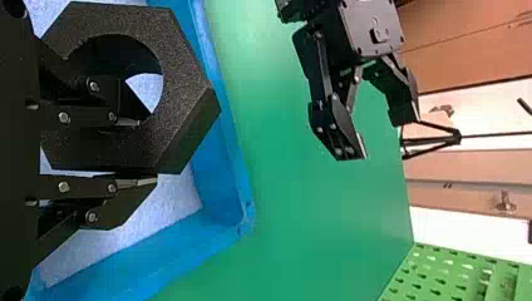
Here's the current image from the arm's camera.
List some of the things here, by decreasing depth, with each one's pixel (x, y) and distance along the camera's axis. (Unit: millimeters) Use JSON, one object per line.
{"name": "green perforated crate", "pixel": [428, 272], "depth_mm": 842}
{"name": "blue plastic bin", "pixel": [139, 271], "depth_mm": 272}

